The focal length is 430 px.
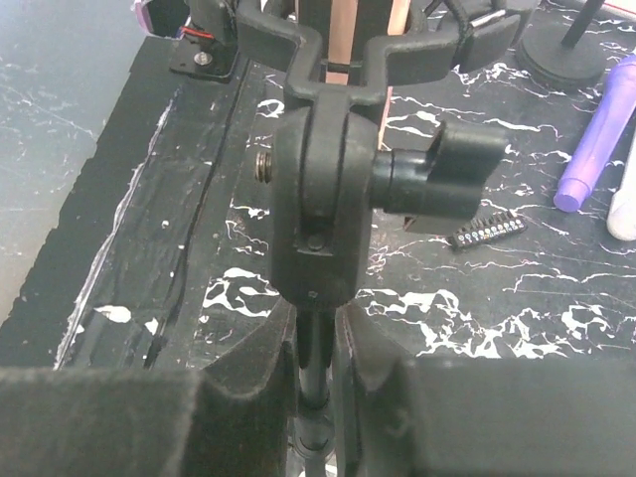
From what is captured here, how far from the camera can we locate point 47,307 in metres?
0.35

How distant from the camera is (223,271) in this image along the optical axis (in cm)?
37.6

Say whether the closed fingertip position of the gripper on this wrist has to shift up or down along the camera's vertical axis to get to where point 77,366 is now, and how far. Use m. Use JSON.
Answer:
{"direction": "down", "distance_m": 0.078}

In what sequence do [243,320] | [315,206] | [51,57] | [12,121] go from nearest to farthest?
[315,206] < [243,320] < [12,121] < [51,57]

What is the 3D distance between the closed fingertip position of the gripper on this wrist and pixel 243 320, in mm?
220

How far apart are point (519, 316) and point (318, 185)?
1.166 feet

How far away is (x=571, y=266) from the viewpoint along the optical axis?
398 mm

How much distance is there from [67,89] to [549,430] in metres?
0.55

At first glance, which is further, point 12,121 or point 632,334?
point 12,121

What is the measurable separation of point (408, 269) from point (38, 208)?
1.121ft

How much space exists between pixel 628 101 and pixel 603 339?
0.874 feet

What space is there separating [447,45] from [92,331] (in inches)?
13.62

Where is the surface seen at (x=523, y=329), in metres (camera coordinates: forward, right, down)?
(0.365, 0.176, 0.078)

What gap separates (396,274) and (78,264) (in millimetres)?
275

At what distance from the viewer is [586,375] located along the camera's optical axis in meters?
0.03

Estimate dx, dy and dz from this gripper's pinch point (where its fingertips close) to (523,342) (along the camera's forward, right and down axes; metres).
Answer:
(0.211, 0.174, 0.067)

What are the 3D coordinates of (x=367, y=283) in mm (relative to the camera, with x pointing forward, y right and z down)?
(377, 43, 40)

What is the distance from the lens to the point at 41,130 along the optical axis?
17.20 inches

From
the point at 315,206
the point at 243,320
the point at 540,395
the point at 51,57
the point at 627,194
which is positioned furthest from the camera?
the point at 51,57

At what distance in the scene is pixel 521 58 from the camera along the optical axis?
0.53 meters

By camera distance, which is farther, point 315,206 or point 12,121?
point 12,121

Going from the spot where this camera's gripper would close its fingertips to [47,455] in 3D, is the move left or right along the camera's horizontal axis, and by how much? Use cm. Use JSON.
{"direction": "left", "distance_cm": 1.9}

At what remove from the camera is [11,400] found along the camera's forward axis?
32mm

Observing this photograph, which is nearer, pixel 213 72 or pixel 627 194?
pixel 627 194

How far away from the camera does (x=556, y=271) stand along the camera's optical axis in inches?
15.52

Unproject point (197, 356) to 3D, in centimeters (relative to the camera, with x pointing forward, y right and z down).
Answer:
(33.9, -9.5, 9.3)

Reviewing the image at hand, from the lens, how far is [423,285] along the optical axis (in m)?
0.38
